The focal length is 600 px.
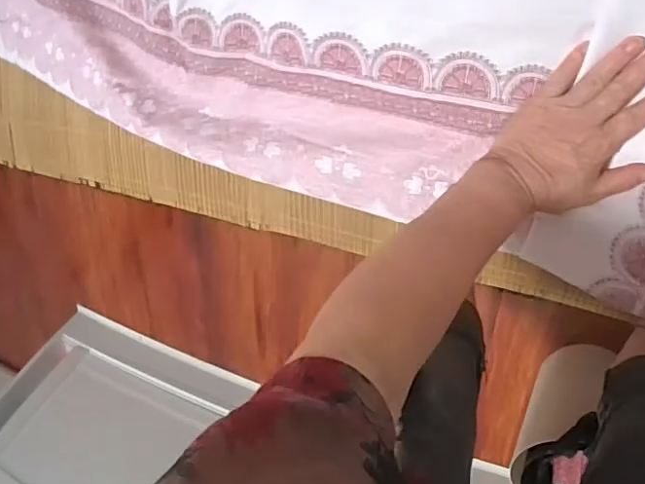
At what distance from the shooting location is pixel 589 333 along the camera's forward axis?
954 millimetres

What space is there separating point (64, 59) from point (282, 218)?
331mm

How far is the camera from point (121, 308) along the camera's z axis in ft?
5.20

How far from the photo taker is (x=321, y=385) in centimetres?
29.1

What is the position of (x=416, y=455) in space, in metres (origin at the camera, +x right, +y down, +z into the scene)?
(0.088, 0.216, 0.578)

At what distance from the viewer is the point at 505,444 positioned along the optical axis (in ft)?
3.87

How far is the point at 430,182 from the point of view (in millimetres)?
511

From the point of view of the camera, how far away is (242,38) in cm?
53.9

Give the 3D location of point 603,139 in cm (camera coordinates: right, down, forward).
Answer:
(20.9, -8.3, 41.8)

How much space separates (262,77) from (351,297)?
28.0 centimetres

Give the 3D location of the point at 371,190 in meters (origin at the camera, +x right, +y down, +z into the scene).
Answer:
(0.043, -0.045, 0.534)

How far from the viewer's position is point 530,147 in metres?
0.44

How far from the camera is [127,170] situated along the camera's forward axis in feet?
2.28

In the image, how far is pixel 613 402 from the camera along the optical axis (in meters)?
0.63
